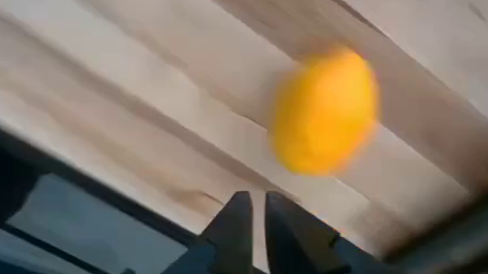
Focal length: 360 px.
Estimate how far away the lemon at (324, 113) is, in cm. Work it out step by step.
Real span: about 7.8 cm
Opposite edges: (280, 162), (369, 64)
Apparent span = sqrt((369 - 280)^2 + (162 - 64)^2) = 132 px
Distance = focal length * real span / apparent span = 360 * 7.8 / 132 = 21.3 cm
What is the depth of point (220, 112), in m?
0.26
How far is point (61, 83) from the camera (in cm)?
26.1
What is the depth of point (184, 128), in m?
0.27
